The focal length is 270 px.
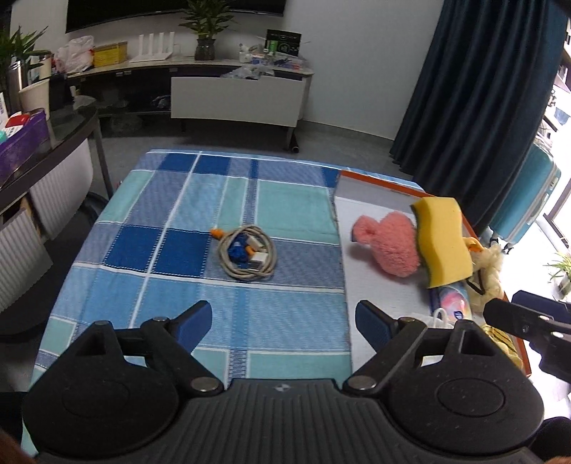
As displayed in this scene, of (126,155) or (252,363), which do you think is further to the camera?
(126,155)

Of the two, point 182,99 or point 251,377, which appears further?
point 182,99

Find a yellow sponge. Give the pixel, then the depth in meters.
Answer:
(442,243), 0.264 meters

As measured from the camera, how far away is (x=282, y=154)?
1335mm

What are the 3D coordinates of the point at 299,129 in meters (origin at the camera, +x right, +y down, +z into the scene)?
(0.096, -0.756, 1.632)

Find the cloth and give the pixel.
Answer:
[178,250]

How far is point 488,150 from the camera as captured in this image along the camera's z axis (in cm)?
84.6

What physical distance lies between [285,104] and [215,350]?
1.145 metres

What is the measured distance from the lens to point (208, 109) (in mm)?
1077

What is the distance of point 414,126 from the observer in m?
1.382

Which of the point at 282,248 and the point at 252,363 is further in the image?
the point at 282,248

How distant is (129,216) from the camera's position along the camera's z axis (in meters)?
0.310

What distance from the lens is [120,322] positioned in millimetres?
213

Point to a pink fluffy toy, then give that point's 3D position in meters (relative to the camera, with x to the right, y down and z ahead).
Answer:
(389, 246), at (0.116, 0.003, 0.283)

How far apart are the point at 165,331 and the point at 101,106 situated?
162.8cm

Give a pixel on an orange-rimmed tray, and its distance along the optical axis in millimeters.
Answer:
(374,180), 397 millimeters

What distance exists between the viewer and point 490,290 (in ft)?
0.893

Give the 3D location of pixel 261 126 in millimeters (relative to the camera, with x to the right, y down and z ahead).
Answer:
(-145, -727, 1528)

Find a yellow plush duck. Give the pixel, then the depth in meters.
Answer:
[489,264], 0.289 meters

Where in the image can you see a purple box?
(21, 143)

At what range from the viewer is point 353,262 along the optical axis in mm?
323

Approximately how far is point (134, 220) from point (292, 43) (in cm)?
139.3

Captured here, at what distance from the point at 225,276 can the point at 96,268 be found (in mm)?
152
